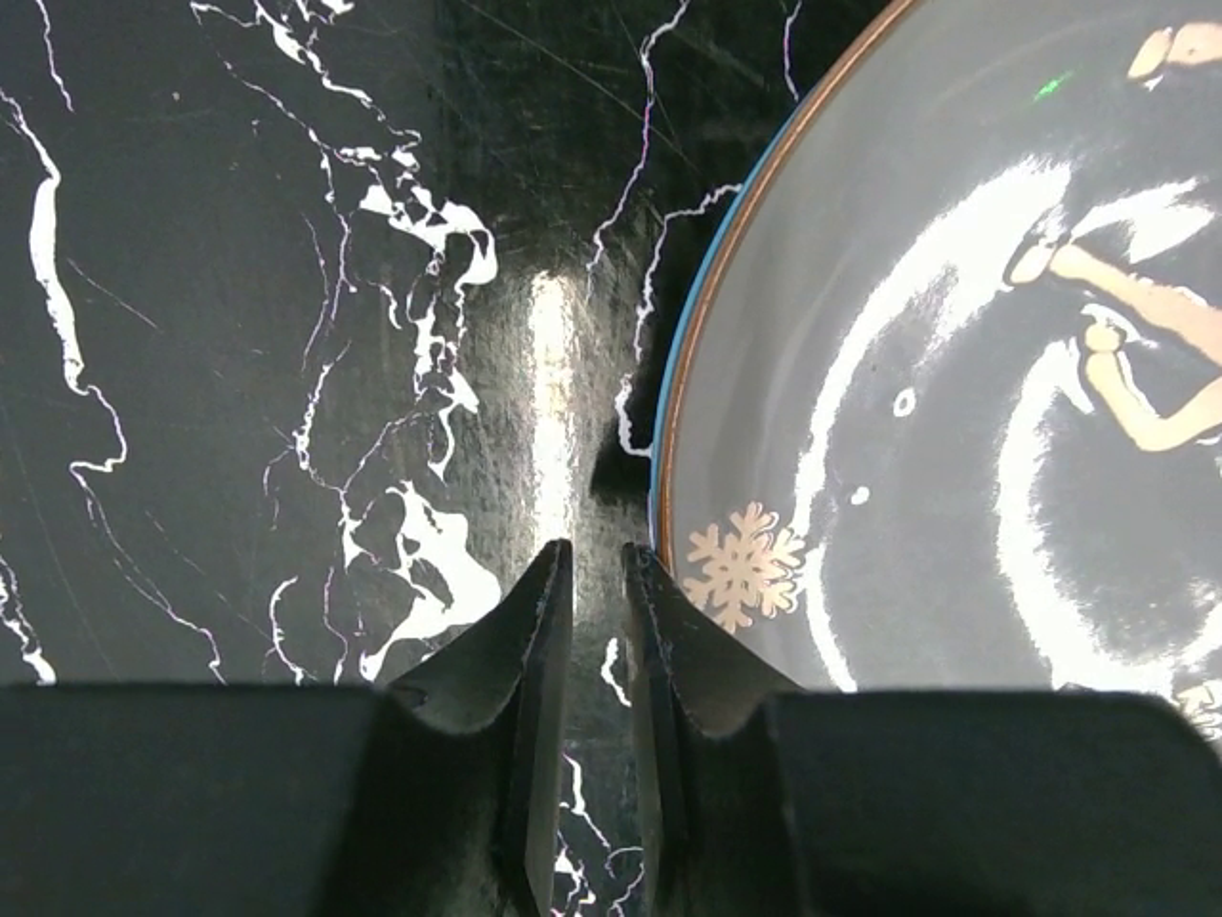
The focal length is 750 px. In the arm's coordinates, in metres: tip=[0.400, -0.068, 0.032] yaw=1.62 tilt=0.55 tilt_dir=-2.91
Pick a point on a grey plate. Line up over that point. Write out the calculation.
Grey plate: pixel (940, 453)
Spot straight below the gripper: (616, 519)
Error right in the picture ≈ 0.065 m
Error up in the picture ≈ 0.022 m
Picture right, in the arm's axes = (cos(yaw), sin(yaw)) = (cos(1.62), sin(1.62)) = (-0.049, 0.999)
Picture up, in the arm's axes = (-sin(yaw), cos(yaw)) = (-0.999, -0.049)
Move = error right * picture right + error up * picture up = 0.065 * (-0.049, 0.999) + 0.022 * (-0.999, -0.049) = (-0.025, 0.064) m
Goal = tip + move = (0.400, -0.068) + (-0.025, 0.064) = (0.375, -0.004) m
Length of the move = sqrt((-0.025)^2 + 0.064^2) = 0.069 m
Lined up already (within 0.02 m)? 0.069 >= 0.02, so no
